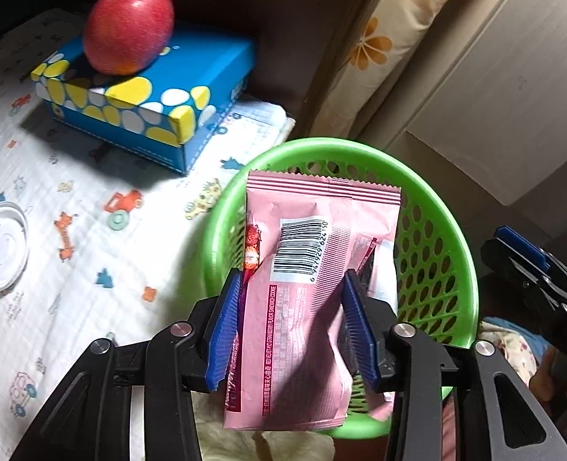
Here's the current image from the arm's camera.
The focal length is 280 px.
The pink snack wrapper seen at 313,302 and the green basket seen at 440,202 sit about twenty-three centimetres from each other.
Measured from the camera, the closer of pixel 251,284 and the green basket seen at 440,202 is pixel 251,284.
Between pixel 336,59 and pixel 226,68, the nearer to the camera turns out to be pixel 226,68.
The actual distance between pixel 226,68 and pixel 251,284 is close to twenty-one centimetres.
